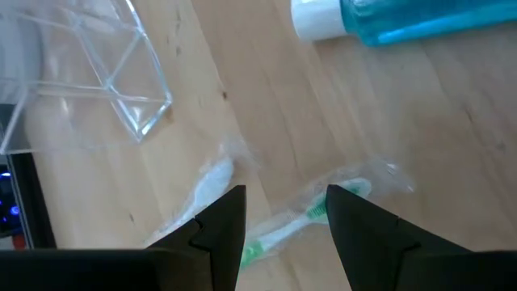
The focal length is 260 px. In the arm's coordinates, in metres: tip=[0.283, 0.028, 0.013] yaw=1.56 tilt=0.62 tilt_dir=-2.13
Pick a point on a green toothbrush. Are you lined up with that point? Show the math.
Green toothbrush: at (358, 185)
Where the gripper would land, going straight down: (307, 184)
Offset right in the image ~ 0.024 m
Offset up in the image ~ 0.001 m
Image right, in the arm's axes = (cos(yaw), sin(yaw)) = (cos(1.56), sin(1.56)) = (0.011, 1.000)
Image up, in the arm's axes = (-sin(yaw), cos(yaw)) = (-1.000, 0.011)
Move = offset right * image right + offset up * image up = 0.024 * (0.011, 1.000) + 0.001 * (-1.000, 0.011) = (-0.001, 0.024) m
Target = tip + move = (0.283, 0.028) + (-0.001, 0.024) = (0.282, 0.052) m
Distance to move = sqrt((-0.001)**2 + 0.024**2) = 0.024 m
Lined up (within 0.02 m)? 0.024 >= 0.02, so no
